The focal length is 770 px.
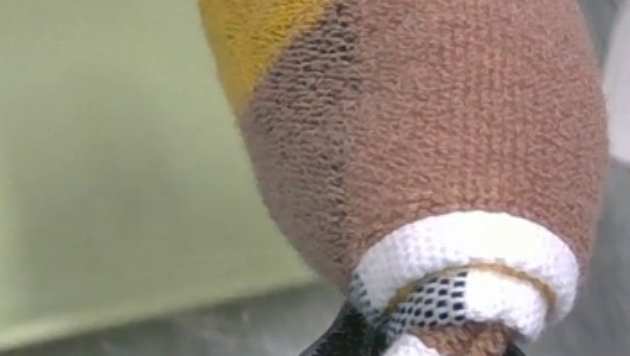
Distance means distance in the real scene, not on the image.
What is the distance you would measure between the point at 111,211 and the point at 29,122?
0.05m

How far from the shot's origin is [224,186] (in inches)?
13.72

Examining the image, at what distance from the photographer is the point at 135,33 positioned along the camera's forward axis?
1.199ft

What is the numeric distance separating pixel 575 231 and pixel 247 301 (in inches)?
9.31

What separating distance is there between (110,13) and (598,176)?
29.1 centimetres

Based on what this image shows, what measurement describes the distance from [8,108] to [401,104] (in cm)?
27.4

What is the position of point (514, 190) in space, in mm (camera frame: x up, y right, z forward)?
(-2, 28, 106)

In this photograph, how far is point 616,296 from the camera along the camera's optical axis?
0.35 metres

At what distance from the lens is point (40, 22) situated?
363 millimetres

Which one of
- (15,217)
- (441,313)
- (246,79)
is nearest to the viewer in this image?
(441,313)

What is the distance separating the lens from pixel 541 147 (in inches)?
4.33

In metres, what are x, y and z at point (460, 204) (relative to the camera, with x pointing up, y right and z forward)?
(-0.004, 0.020, 0.105)

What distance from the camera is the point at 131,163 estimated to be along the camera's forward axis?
0.35 meters

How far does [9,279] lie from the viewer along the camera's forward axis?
330mm

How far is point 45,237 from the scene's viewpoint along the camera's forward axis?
33.6 centimetres

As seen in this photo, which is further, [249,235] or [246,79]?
[249,235]

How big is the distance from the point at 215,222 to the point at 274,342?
5.7 centimetres

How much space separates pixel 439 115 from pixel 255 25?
0.133 feet

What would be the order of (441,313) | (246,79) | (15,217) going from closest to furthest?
(441,313) < (246,79) < (15,217)

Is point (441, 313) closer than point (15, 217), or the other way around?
point (441, 313)

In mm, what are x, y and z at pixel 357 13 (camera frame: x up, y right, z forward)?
(25, 7, 122)

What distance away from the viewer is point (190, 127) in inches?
13.98
